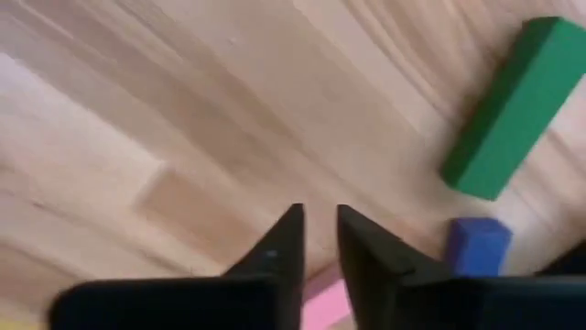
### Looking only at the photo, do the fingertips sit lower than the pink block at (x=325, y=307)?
No

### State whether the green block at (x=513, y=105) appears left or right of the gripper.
Right

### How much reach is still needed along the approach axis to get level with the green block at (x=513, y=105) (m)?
0.030 m

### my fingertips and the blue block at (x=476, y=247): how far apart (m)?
0.099 m

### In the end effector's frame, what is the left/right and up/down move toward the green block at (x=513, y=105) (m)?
0.080 m to the right, then 0.035 m up

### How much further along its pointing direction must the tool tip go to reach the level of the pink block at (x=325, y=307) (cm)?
4.1 cm

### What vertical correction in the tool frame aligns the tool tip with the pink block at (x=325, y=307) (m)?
0.086 m down

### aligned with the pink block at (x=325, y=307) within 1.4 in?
No

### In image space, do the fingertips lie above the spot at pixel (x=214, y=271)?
Yes

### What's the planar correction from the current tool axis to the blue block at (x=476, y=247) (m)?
0.083 m to the right, then 0.040 m down

